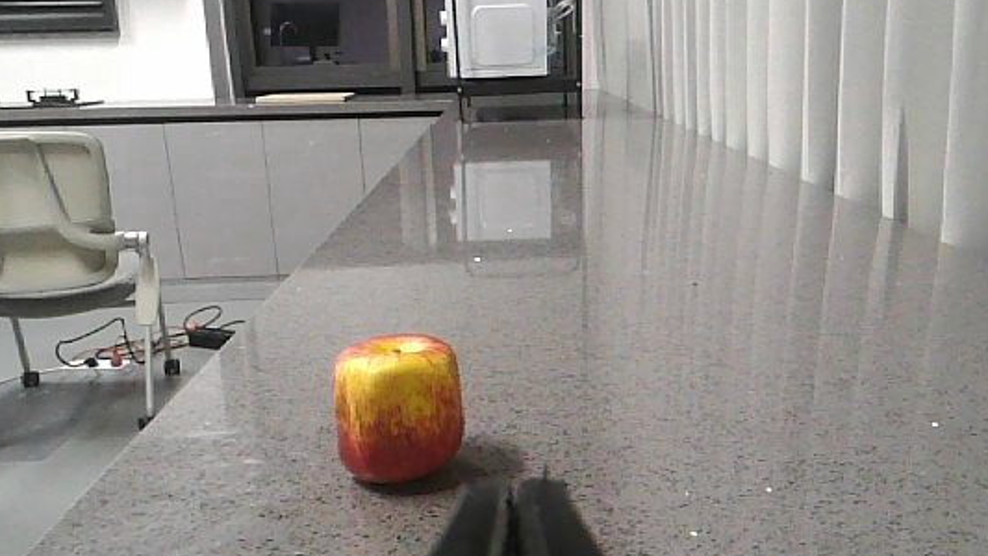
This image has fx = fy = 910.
Tell me the width of the apple in the real world. Answer in cm.
About 6 cm.
Please tell me the depth of the light office chair as seen from the camera. Answer in cm.
Somewhere near 251 cm.
Which sits closer to the camera, the white microwave or the grey stone counter, in this frame?
It looks like the grey stone counter is nearer.
Checking: how far is the white microwave from the light office chair? Answer in cm.
Looks like 142 cm.
